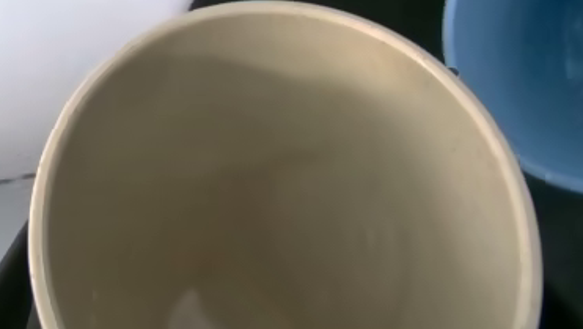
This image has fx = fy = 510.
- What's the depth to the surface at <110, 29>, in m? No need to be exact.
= 0.33
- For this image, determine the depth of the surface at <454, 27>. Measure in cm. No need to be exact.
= 14
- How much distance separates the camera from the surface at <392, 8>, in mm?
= 266
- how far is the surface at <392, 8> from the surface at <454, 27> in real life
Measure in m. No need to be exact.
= 0.13
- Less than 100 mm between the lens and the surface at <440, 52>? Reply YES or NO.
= NO.
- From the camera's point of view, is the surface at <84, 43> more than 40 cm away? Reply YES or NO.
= NO.
